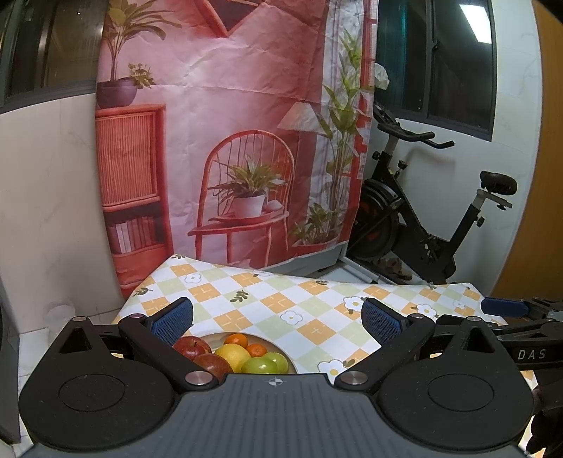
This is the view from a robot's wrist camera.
The shallow bowl seen at column 267, row 347 appears at a camera distance of 40 cm.
Comparing how far the point at column 258, row 76 and the point at column 425, row 66 are from the camera, the nearer is the point at column 258, row 76.
The shallow bowl seen at column 267, row 347 lies at a distance from the checked tabletop seen at column 317, row 299 of about 19 cm.
Of the two, the point at column 314, row 291 and the point at column 246, row 229, the one nearest the camera is the point at column 314, row 291.
The z-distance from the camera to the point at column 217, row 217 is 93 cm.
